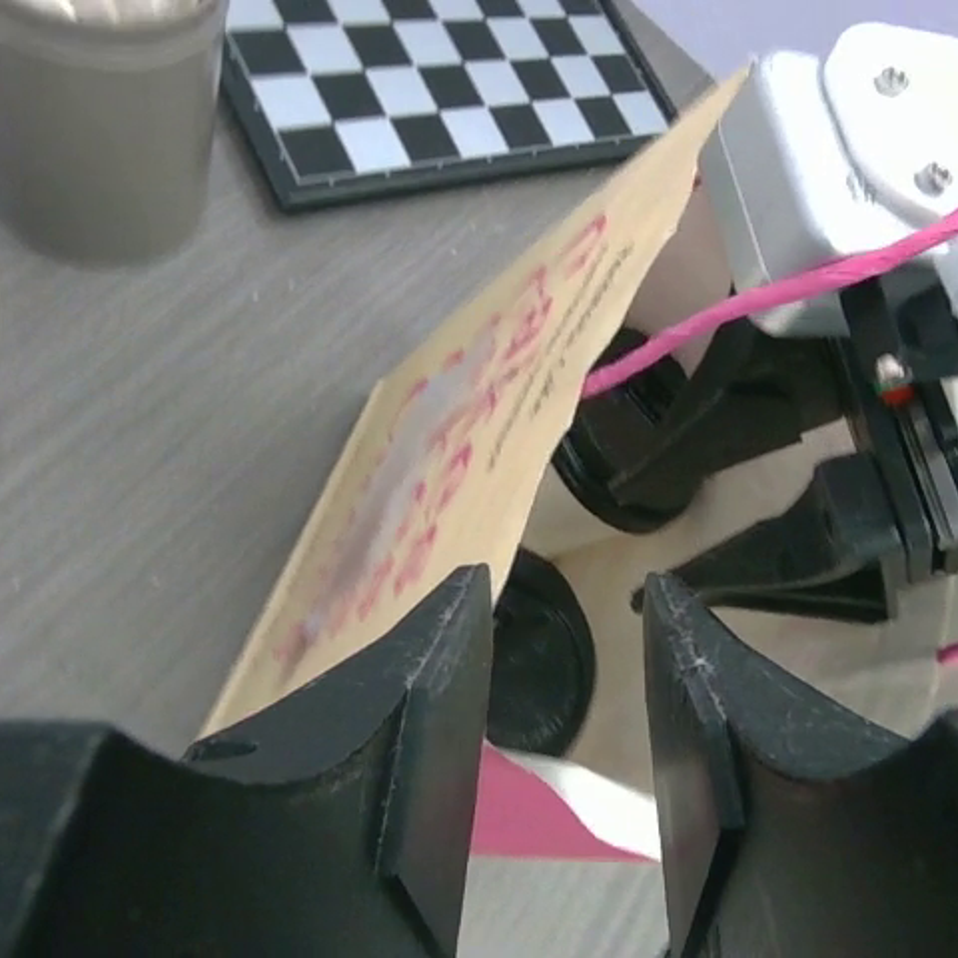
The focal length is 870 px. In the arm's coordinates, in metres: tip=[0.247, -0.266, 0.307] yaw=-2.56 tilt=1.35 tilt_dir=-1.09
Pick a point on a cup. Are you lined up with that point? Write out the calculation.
Cup: at (88, 74)
Where the gripper would land if it went straight down: (308, 783)
Offset right in the image: about -0.135 m
Offset up in the image: about 0.235 m
Image right, in the arm's axes = (cos(yaw), sin(yaw)) = (cos(-2.56), sin(-2.56)) = (-0.836, -0.549)
Image up, in the arm's axes = (-sin(yaw), cos(yaw)) = (0.549, -0.836)
Move = offset right * image right + offset up * image up = -0.135 * (-0.836, -0.549) + 0.235 * (0.549, -0.836) = (0.242, -0.122) m
New position = tip + move = (0.247, -0.266) + (0.242, -0.122) = (0.489, -0.388) m
Distance to move = sqrt(0.242^2 + (-0.122)^2) = 0.271 m
Lined up (within 0.02 m)? 0.271 >= 0.02, so no
